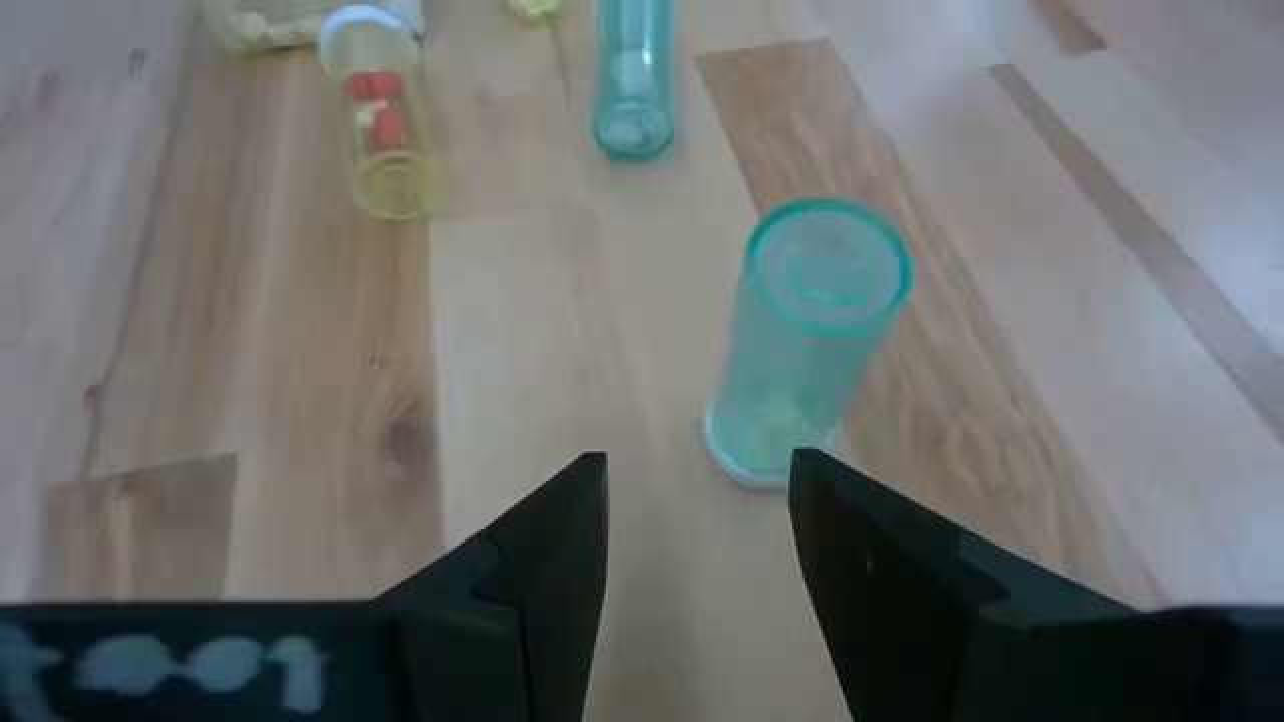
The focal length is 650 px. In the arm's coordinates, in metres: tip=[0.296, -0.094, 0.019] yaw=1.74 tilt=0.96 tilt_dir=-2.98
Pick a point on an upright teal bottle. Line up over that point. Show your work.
Upright teal bottle: pixel (797, 343)
Spot straight below the gripper: (697, 535)
Gap right in the picture ~ 0.012 m
Gap up in the picture ~ 0.009 m
Picture right, in the arm's axes = (cos(yaw), sin(yaw)) = (cos(1.74), sin(1.74)) = (-0.168, 0.986)
Picture up, in the arm's axes = (-sin(yaw), cos(yaw)) = (-0.986, -0.168)
Move = gap right * picture right + gap up * picture up = 0.012 * (-0.168, 0.986) + 0.009 * (-0.986, -0.168) = (-0.011, 0.010) m
Target = tip + move = (0.296, -0.094) + (-0.011, 0.010) = (0.285, -0.084) m
Distance to move = sqrt((-0.011)**2 + 0.010**2) = 0.015 m
Lined up to begin with (within 0.02 m)? 0.015 < 0.02, so yes
